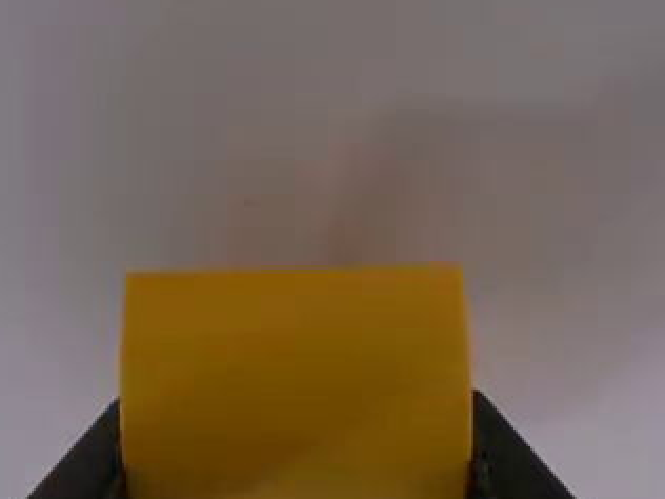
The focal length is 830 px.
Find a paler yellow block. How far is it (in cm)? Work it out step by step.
Position in the image: (297, 401)
Opposite edges: (124, 450), (471, 442)
Size in pixels = √((471 - 124)² + (450 - 442)²) = 347 px
True size ≈ 3.3 cm
Distance from the camera = focal length × true size / size in pixels = 830 × 3.3 / 347 = 7.9 cm
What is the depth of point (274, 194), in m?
0.102
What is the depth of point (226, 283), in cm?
8.2
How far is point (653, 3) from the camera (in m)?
0.084
